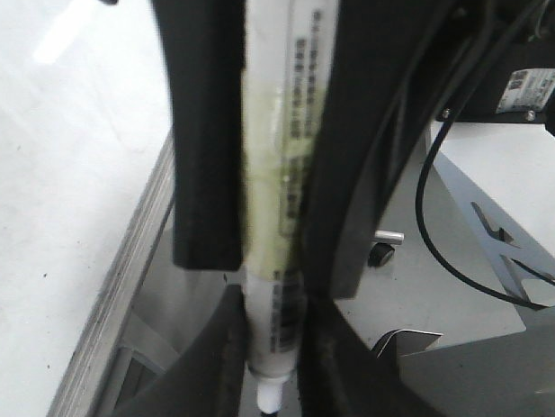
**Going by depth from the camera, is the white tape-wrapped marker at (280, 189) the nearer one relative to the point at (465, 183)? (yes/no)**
Yes

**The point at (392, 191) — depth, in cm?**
9.4 cm

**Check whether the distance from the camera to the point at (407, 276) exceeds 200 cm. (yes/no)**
No

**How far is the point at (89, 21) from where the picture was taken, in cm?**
27.4 cm

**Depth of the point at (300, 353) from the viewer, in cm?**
10.4 cm

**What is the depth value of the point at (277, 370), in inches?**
4.3 in

